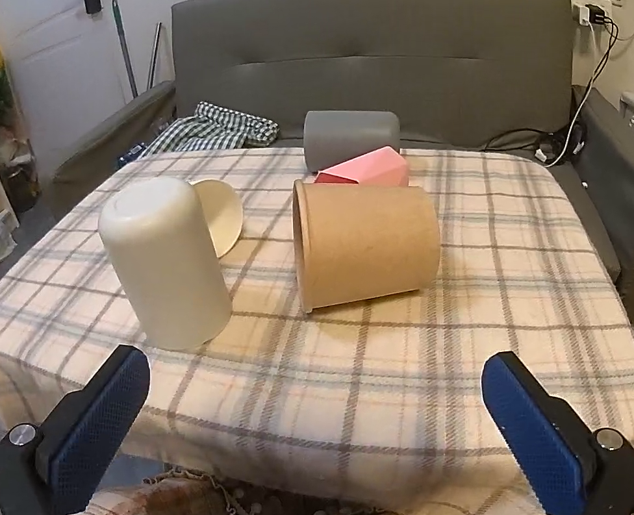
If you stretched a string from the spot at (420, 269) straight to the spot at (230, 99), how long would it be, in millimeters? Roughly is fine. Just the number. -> 998
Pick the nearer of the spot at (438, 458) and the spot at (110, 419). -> spot at (110, 419)
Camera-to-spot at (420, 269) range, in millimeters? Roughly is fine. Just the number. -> 249
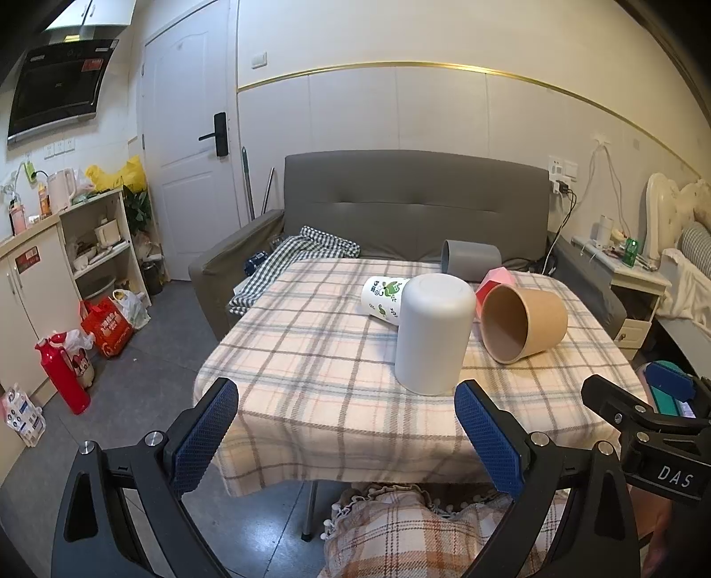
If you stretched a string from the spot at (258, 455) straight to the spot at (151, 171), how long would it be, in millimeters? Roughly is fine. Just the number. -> 1960
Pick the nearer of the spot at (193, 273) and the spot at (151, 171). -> spot at (193, 273)
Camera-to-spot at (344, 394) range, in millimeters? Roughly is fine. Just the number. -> 253
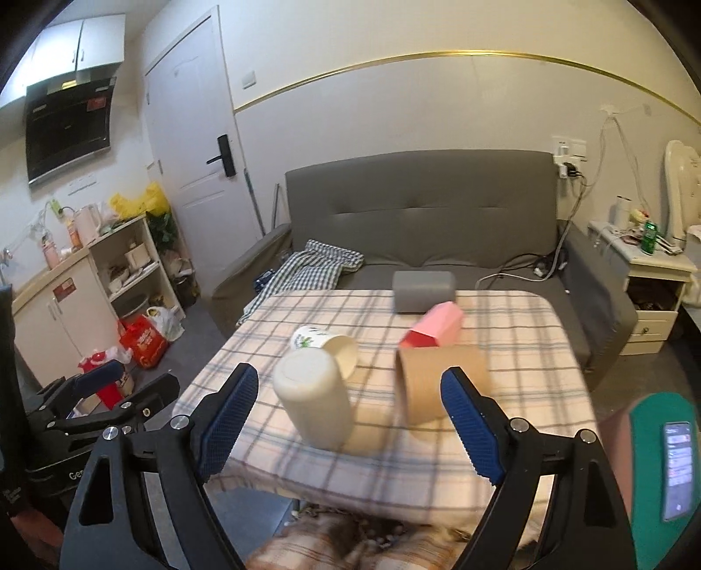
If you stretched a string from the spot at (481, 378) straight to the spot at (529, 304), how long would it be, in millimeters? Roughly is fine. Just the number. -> 260
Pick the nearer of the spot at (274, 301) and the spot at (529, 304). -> spot at (529, 304)
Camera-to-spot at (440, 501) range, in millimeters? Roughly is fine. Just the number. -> 186
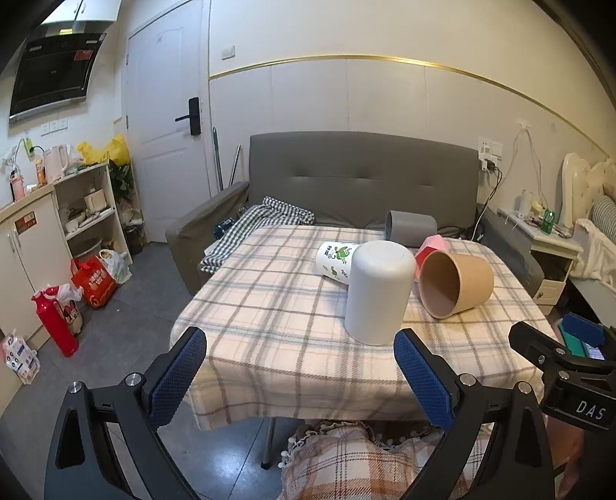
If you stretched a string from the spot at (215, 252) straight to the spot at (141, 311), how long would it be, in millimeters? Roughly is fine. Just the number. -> 633
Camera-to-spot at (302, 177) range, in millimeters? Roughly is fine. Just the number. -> 1065
